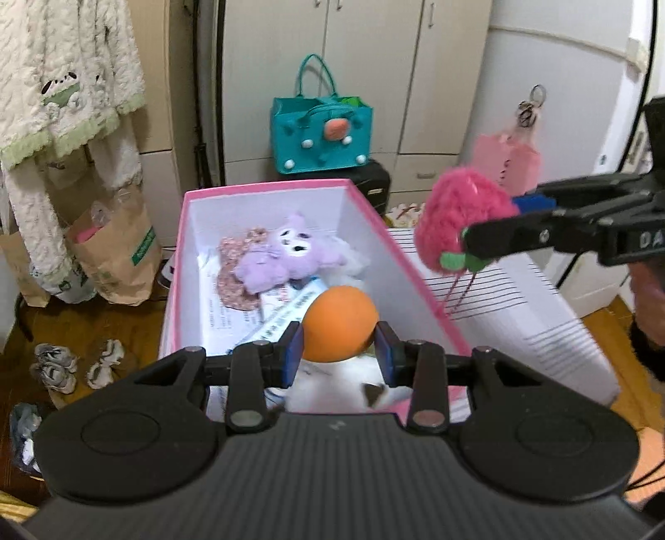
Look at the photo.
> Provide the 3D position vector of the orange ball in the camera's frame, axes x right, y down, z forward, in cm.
(0.2, 3.2, 14.6)
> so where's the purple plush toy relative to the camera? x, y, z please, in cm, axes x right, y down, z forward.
(-5.2, 0.1, 32.9)
